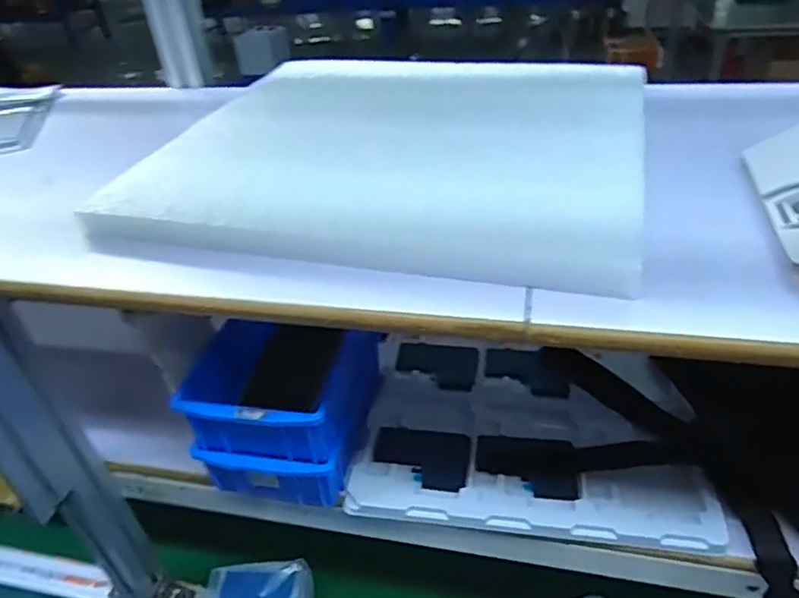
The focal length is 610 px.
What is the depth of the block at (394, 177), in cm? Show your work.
Edge pixels: (78, 209), (645, 219)
Actual size ≈ 47.5 cm
Apparent size = √((645 - 78)² + (219 - 209)²) = 567 px
Depth = focal length × actual size / apparent size = 610 × 47.5 / 567 = 51.1 cm
